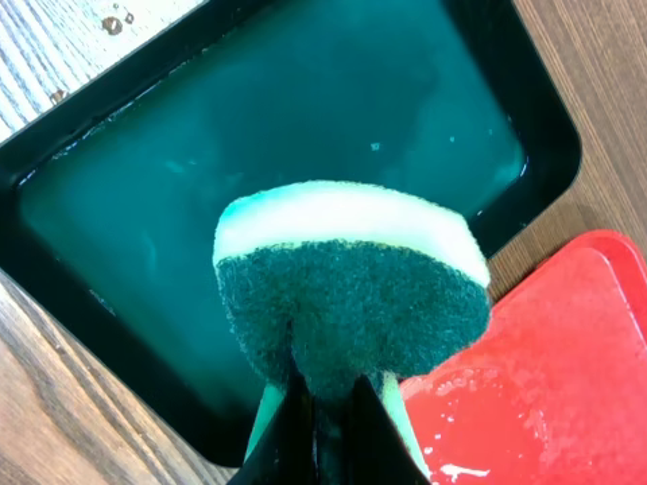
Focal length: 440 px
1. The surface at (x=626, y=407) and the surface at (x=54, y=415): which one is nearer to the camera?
the surface at (x=54, y=415)
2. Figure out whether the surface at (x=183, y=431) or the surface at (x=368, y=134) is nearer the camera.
the surface at (x=183, y=431)
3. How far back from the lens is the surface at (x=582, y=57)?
28.8 cm
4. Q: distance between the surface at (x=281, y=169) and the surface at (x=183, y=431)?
14.3 cm
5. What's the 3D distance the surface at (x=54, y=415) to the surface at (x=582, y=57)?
38.8 cm
